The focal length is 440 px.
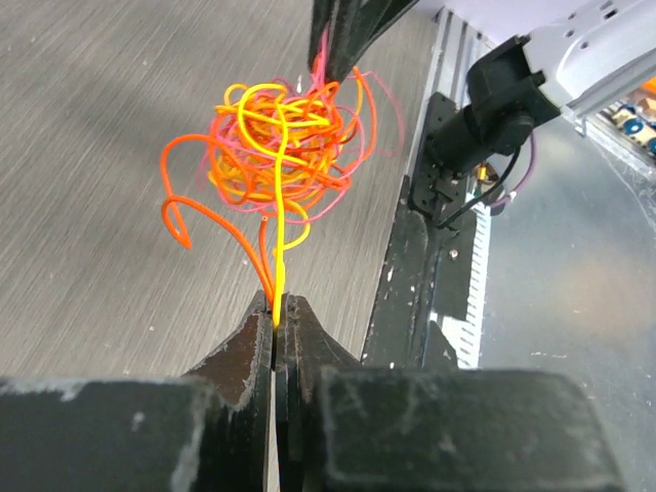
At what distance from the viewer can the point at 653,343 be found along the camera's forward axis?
0.63 metres

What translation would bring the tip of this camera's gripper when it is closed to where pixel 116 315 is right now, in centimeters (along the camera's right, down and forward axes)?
(-13.6, 3.1, 15.8)

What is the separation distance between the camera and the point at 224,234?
375mm

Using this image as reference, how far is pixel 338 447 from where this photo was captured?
3.3cm

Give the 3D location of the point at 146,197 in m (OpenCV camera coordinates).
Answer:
(-0.149, -0.040, 0.351)

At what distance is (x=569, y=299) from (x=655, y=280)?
226 mm

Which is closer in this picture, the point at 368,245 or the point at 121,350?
the point at 121,350

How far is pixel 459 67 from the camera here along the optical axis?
0.67 meters

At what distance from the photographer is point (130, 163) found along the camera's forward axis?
0.35 meters

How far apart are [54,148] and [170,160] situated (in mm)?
90

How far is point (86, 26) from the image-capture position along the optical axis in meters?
0.38

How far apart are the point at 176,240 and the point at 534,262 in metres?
0.44

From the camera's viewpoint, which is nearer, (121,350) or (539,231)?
(121,350)

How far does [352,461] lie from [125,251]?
334mm

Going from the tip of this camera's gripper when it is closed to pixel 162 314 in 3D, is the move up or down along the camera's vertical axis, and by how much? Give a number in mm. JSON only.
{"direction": "down", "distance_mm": 33}

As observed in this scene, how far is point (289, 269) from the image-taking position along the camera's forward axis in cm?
39.3

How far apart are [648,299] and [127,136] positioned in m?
0.72

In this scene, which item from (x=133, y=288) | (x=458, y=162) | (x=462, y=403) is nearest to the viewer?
(x=462, y=403)

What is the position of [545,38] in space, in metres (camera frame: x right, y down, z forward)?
(0.199, -0.191, 0.423)

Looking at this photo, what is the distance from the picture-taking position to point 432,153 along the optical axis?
0.54 m

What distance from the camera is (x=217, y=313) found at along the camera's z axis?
0.34m

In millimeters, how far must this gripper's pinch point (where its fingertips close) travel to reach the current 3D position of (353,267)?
285

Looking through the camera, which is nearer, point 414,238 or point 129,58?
point 129,58

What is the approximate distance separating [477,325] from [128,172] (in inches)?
14.66

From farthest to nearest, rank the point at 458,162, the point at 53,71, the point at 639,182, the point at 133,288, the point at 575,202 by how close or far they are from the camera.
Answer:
the point at 639,182
the point at 575,202
the point at 458,162
the point at 53,71
the point at 133,288

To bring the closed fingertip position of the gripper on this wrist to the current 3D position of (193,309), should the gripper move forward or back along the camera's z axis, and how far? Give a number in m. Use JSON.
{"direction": "forward", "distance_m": 0.188}

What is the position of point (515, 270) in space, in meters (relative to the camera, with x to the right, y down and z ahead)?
(0.221, 0.029, 0.547)
